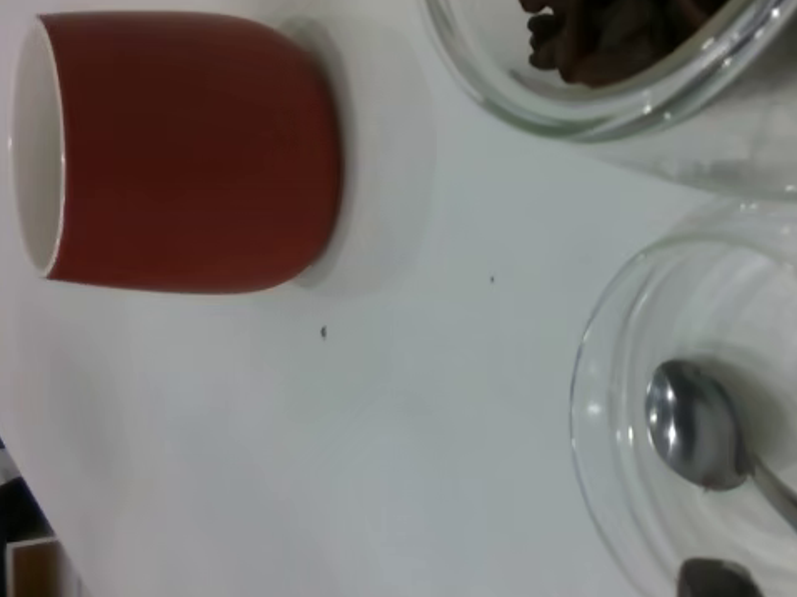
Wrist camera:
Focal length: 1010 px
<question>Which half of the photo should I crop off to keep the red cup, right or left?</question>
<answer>right</answer>
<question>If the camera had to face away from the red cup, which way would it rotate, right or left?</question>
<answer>right</answer>
